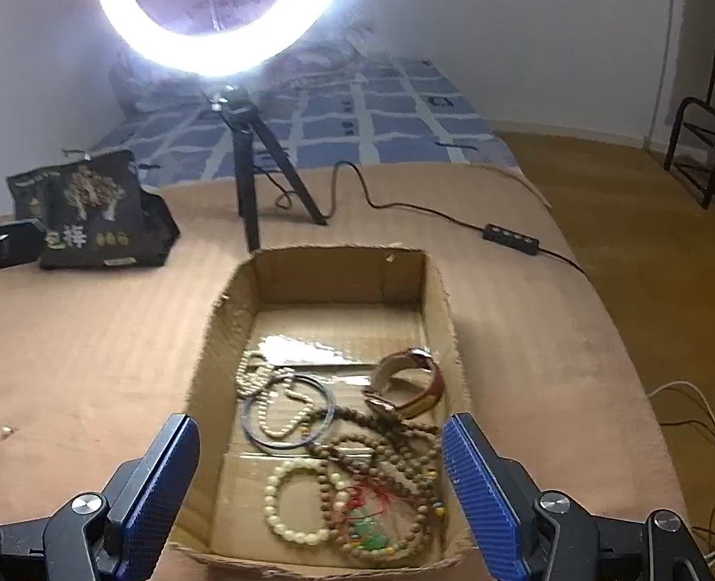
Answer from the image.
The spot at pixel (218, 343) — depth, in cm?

30 cm

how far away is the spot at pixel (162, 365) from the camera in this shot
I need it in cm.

35 cm

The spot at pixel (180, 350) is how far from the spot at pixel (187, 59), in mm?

293 mm

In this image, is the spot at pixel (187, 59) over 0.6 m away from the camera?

no

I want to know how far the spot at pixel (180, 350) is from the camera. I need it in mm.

365 mm

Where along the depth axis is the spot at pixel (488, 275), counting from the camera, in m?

0.43 m

